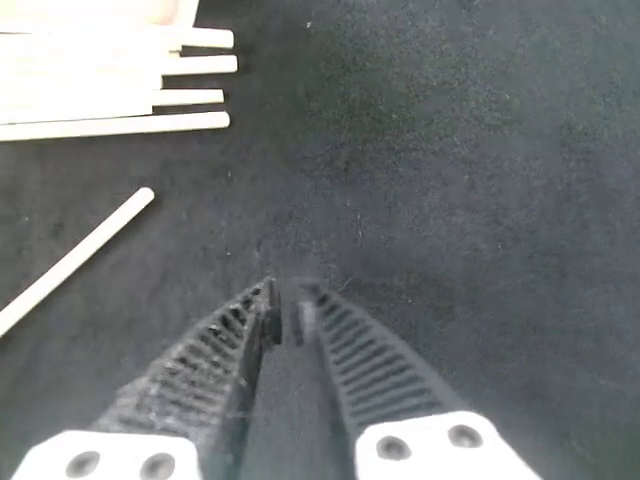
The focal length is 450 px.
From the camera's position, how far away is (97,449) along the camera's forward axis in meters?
0.073

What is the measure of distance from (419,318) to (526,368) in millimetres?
43

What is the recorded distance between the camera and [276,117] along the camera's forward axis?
0.187 m

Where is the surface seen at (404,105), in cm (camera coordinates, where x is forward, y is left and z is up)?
(19.3, -3.8, 5.4)

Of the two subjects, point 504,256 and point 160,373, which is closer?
point 160,373

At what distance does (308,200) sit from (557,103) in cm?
11.8

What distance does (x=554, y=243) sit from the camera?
182 millimetres

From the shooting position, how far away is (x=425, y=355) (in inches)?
6.61

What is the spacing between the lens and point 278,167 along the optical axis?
0.181 metres

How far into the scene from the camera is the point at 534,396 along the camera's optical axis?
0.546 feet

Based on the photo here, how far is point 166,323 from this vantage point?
6.41 inches

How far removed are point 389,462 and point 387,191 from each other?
123 mm

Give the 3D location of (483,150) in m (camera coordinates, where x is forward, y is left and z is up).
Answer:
(0.190, -0.070, 0.035)

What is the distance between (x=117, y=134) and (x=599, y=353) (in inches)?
8.00

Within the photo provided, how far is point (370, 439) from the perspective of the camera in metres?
0.076

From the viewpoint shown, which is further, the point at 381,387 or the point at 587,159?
the point at 587,159

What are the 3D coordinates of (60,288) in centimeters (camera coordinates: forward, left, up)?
(16.3, 9.1, -2.0)

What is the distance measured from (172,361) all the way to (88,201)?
0.332 ft

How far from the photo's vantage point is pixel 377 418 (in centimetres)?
8.4

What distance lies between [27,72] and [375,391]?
177mm

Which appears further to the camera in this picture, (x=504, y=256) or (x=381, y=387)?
(x=504, y=256)
